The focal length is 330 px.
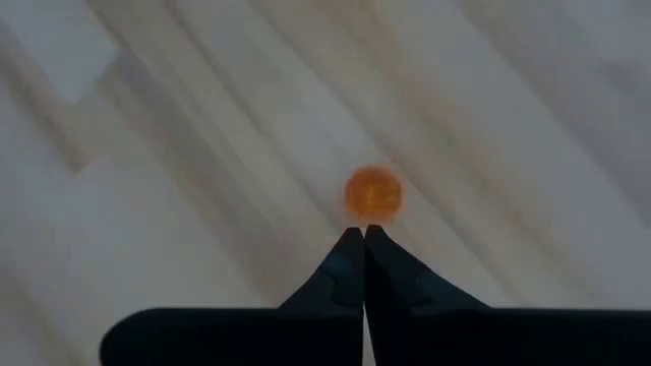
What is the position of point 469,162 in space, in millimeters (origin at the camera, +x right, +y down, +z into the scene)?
(56, -9, 132)

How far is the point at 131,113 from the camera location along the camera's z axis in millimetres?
158

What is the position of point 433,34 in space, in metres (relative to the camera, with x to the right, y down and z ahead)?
(0.042, -0.059, 0.129)

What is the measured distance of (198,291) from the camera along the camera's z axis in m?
0.160

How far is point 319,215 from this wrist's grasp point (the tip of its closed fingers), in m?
0.039

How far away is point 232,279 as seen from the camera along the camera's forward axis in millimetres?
156

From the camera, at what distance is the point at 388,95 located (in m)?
0.135

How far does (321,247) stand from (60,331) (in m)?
0.156

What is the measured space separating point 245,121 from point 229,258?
0.064m

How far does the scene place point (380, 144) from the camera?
13.7 centimetres

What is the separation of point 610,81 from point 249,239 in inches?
6.14

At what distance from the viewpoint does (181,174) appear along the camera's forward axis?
0.156 m

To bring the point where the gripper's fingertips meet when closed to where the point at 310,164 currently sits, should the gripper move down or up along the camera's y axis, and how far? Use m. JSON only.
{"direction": "up", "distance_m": 0.027}

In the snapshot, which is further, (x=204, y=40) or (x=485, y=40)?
(x=204, y=40)

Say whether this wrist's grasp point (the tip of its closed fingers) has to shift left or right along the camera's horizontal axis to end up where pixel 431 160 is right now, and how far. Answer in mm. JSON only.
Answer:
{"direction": "right", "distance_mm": 32}

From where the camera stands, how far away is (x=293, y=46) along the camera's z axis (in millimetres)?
140

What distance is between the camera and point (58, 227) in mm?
172

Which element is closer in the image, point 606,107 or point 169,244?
point 606,107

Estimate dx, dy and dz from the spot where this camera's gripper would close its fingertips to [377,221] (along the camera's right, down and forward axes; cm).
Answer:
(1.1, -0.3, 3.1)

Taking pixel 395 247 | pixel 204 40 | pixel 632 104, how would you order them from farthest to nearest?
pixel 204 40
pixel 632 104
pixel 395 247

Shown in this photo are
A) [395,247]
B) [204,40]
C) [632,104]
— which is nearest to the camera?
[395,247]

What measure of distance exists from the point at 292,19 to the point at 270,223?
0.289 feet

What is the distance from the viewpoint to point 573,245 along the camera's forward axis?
0.418 feet

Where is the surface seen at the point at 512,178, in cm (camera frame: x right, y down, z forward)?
(7.2, -0.3, 12.9)

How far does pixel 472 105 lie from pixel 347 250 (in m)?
0.082

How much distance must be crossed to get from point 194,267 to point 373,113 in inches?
4.35

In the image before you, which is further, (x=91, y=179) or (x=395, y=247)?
(x=91, y=179)
